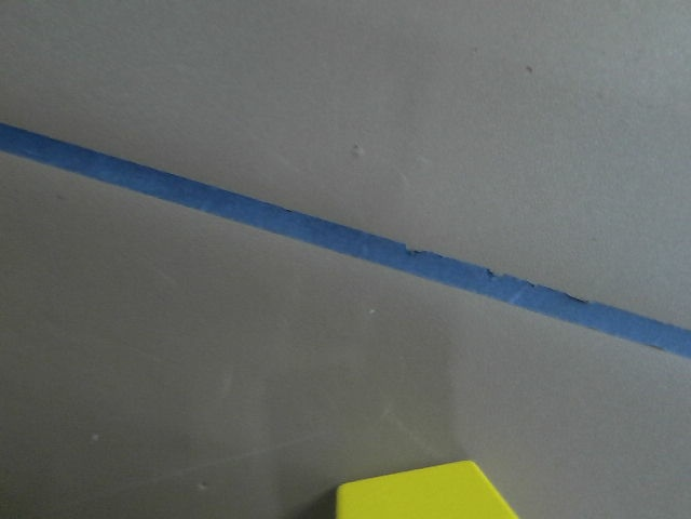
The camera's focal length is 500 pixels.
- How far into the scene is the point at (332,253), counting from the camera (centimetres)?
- roughly 18.0 centimetres
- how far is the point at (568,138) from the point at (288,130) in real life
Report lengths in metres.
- roughly 0.102 metres
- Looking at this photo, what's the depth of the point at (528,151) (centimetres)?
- roughly 18.4 centimetres
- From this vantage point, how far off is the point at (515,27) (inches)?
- roughly 7.3 inches
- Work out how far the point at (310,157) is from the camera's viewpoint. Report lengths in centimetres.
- roughly 18.2 centimetres
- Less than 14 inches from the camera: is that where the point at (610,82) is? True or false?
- true
